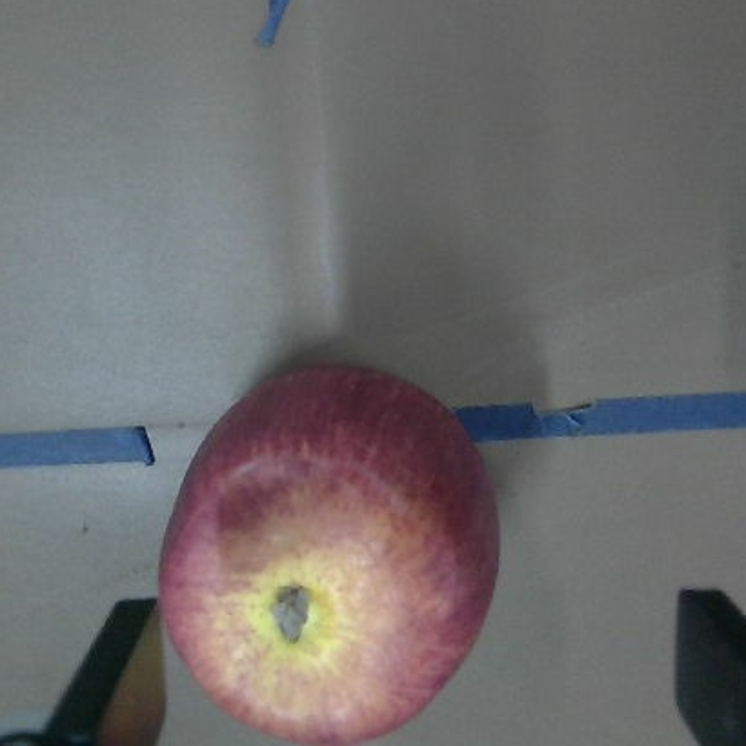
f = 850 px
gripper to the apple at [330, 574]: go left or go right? Left.
